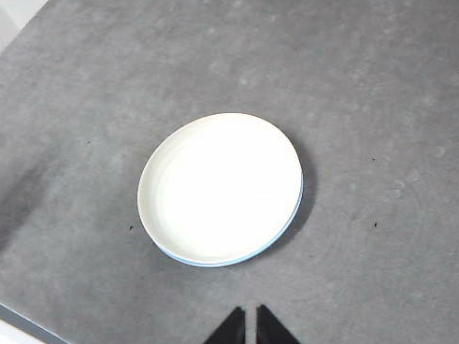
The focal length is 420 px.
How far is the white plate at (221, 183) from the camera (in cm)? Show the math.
True size ~ 20.1 cm
Opposite edges: (144, 227), (295, 152)
Size in pixels = sqrt((295 - 144)**2 + (227 - 152)**2) = 169 px
Distance from the camera = focal length * true size / size in pixels = 420 * 20.1 / 169 = 50.0 cm
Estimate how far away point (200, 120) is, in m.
0.564
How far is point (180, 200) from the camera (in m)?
0.528
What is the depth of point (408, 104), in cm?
52.6
